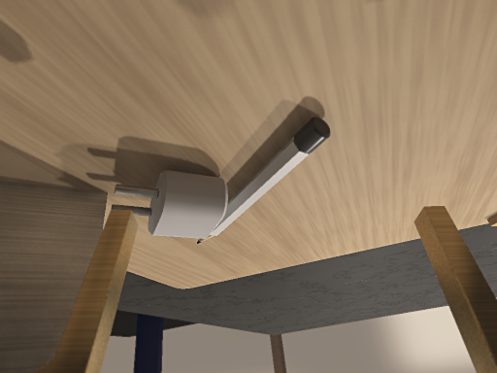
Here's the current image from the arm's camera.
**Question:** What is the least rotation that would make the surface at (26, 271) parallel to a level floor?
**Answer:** approximately 90 deg

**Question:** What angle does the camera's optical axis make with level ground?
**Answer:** approximately 31 deg

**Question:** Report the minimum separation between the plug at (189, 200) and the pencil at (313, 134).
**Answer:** approximately 0.8 centimetres

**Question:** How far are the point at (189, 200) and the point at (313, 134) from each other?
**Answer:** approximately 6.1 centimetres

